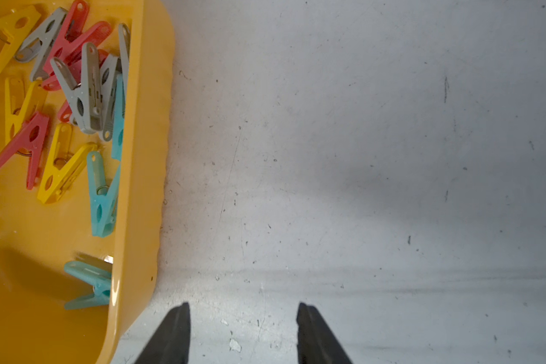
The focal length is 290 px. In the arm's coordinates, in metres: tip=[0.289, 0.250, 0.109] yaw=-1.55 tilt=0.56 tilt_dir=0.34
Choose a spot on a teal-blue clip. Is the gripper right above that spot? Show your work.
Teal-blue clip: pixel (101, 193)
Spot straight below the gripper: (274, 252)
Gap right in the picture ~ -0.122 m
Gap up in the picture ~ 0.034 m
Picture right, in the arm's axes = (cos(yaw), sin(yaw)) = (cos(-1.55), sin(-1.55)) = (0.021, -1.000)
Picture up, in the arm's axes = (-sin(yaw), cos(yaw)) = (1.000, 0.021)
Move = gap right * picture right + gap up * picture up = -0.122 * (0.021, -1.000) + 0.034 * (1.000, 0.021) = (0.031, 0.123) m
Goal = tip + move = (0.289, 0.250) + (0.031, 0.123) = (0.320, 0.373) m
Length of the move = sqrt(0.031**2 + 0.123**2) = 0.127 m
Lined up (within 0.02 m)? 0.127 >= 0.02, so no
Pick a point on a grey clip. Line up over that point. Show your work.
Grey clip: pixel (36, 47)
Spot straight below the gripper: (274, 252)
Gap right in the picture ~ -0.186 m
Gap up in the picture ~ 0.138 m
Picture right, in the arm's axes = (cos(yaw), sin(yaw)) = (cos(-1.55), sin(-1.55)) = (0.021, -1.000)
Picture up, in the arm's axes = (-sin(yaw), cos(yaw)) = (1.000, 0.021)
Move = gap right * picture right + gap up * picture up = -0.186 * (0.021, -1.000) + 0.138 * (1.000, 0.021) = (0.134, 0.189) m
Goal = tip + move = (0.289, 0.250) + (0.134, 0.189) = (0.423, 0.439) m
Length of the move = sqrt(0.134**2 + 0.189**2) = 0.232 m
Lined up before moving (within 0.02 m)? 0.232 >= 0.02, so no
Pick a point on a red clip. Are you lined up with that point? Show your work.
Red clip: pixel (30, 138)
Spot straight below the gripper: (274, 252)
Gap right in the picture ~ -0.183 m
Gap up in the picture ~ 0.071 m
Picture right, in the arm's axes = (cos(yaw), sin(yaw)) = (cos(-1.55), sin(-1.55)) = (0.021, -1.000)
Picture up, in the arm's axes = (-sin(yaw), cos(yaw)) = (1.000, 0.021)
Move = gap right * picture right + gap up * picture up = -0.183 * (0.021, -1.000) + 0.071 * (1.000, 0.021) = (0.067, 0.184) m
Goal = tip + move = (0.289, 0.250) + (0.067, 0.184) = (0.356, 0.434) m
Length of the move = sqrt(0.067**2 + 0.184**2) = 0.196 m
Lined up (within 0.02 m)? 0.196 >= 0.02, so no
